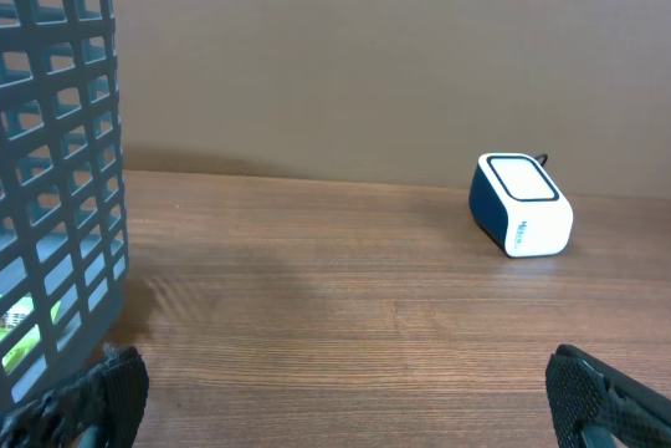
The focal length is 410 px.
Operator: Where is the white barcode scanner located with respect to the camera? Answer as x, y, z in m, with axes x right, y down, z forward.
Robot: [0.195, -0.020, 0.458]
